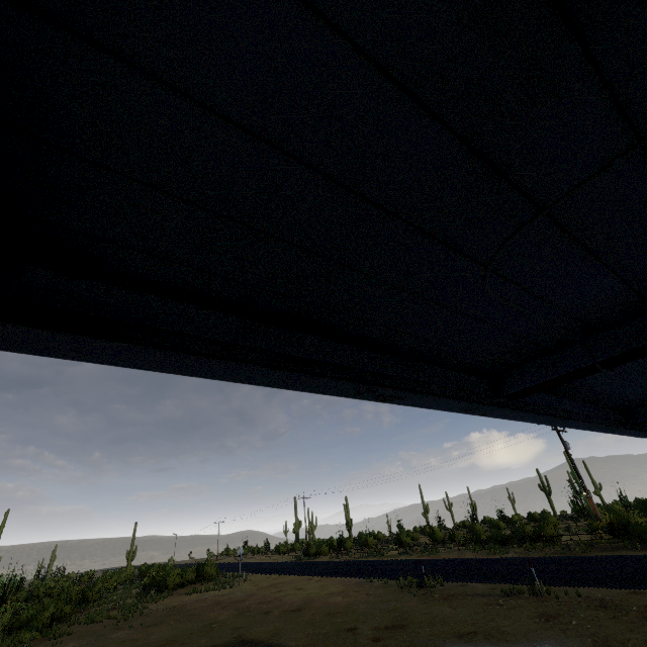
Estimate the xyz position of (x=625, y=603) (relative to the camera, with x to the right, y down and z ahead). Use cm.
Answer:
(981, 909, 1052)

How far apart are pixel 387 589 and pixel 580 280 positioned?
21735mm

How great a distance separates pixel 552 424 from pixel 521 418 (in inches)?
30.5

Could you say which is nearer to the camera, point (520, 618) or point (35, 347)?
point (35, 347)

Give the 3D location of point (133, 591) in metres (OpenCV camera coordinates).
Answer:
(-20.91, 29.61, 35.69)

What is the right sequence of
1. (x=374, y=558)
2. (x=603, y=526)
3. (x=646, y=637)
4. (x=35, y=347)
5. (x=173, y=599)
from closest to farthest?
(x=35, y=347), (x=646, y=637), (x=603, y=526), (x=173, y=599), (x=374, y=558)

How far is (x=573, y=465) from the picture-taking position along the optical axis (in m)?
25.1

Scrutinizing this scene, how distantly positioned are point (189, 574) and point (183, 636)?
65.4 feet

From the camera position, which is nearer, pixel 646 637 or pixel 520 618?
pixel 646 637

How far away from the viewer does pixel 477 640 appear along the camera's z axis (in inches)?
374

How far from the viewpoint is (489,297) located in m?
1.85

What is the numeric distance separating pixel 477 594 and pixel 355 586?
872 cm

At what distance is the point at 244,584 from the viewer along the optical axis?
90.7ft

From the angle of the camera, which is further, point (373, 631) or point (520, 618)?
point (373, 631)

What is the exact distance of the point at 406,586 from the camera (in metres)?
17.6

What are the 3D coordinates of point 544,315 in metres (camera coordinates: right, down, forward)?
(1.43, -0.05, 2.10)

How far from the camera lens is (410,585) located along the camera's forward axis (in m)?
17.3

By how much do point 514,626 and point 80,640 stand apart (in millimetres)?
21572

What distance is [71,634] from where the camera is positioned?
18984 mm

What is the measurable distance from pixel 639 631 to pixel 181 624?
19.8 metres

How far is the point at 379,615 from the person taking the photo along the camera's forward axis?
1345cm

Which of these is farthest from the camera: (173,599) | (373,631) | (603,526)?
(173,599)

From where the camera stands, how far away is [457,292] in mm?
1775
